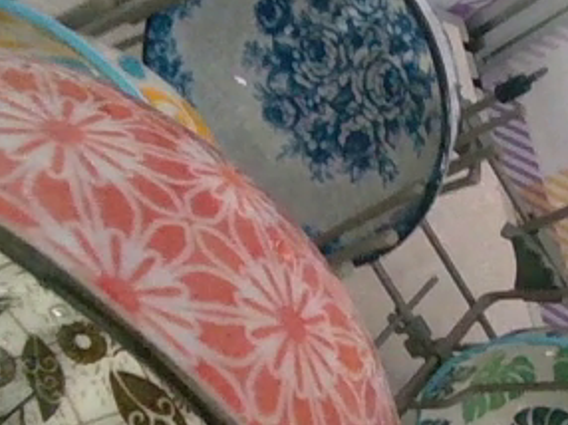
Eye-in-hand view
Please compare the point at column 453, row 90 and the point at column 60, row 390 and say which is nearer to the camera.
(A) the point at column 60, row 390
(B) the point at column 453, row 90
(A) the point at column 60, row 390
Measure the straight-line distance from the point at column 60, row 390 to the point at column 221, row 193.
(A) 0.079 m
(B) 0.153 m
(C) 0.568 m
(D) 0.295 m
(A) 0.079 m
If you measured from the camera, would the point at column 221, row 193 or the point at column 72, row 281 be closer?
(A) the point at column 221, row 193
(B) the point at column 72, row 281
(B) the point at column 72, row 281
